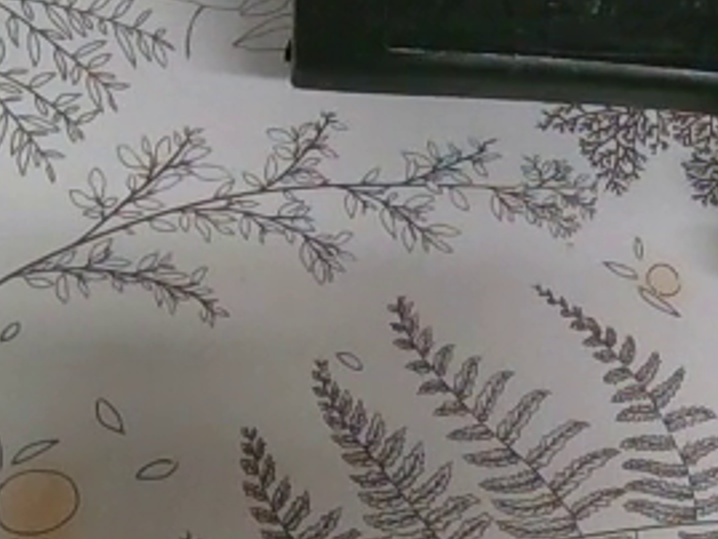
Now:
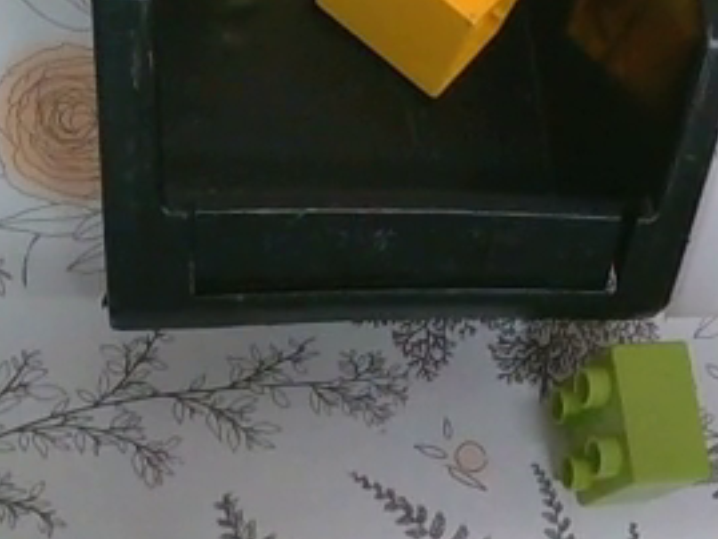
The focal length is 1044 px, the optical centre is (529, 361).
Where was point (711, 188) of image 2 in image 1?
out of view
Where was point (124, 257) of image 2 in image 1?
out of view
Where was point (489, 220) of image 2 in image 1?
out of view
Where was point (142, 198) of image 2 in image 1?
out of view
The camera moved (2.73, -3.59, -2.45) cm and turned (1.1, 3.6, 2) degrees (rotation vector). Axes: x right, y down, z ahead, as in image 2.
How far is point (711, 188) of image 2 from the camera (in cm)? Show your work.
Match in image 1: out of view, so can't triangulate
Estimated depth ~ 22.4 cm
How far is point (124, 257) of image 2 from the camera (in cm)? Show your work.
Match in image 1: out of view, so can't triangulate
Estimated depth ~ 18.9 cm
